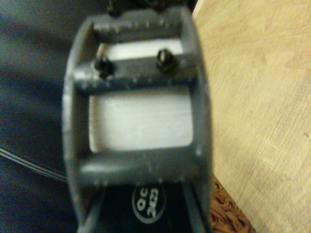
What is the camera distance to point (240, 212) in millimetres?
157
